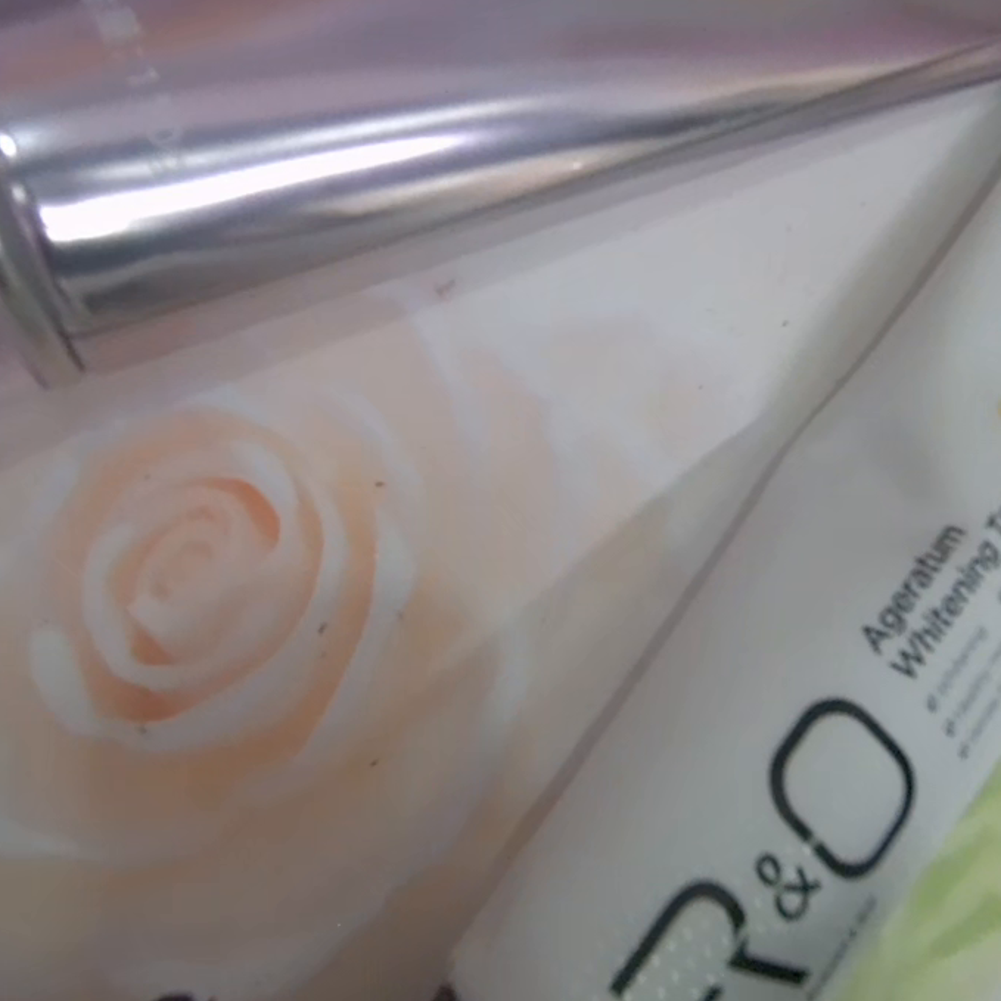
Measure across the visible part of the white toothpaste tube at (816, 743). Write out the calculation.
Actual span ≈ 3.7 cm
Endpoints: (664, 641), (947, 831)
Span in pixels = √((947 − 664)² + (831 − 641)²) = 341 px
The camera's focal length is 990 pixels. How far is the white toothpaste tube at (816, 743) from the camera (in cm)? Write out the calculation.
Distance = focal length × actual span ÷ span in pixels = 990 × 3.7 ÷ 341 = 10.7 cm
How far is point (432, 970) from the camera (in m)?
0.109
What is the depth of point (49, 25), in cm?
9.7
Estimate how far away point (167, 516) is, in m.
0.109
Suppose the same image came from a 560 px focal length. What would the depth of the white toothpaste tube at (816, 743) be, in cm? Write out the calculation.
Distance = focal length × actual span ÷ span in pixels = 560 × 3.7 ÷ 341 = 6.1 cm
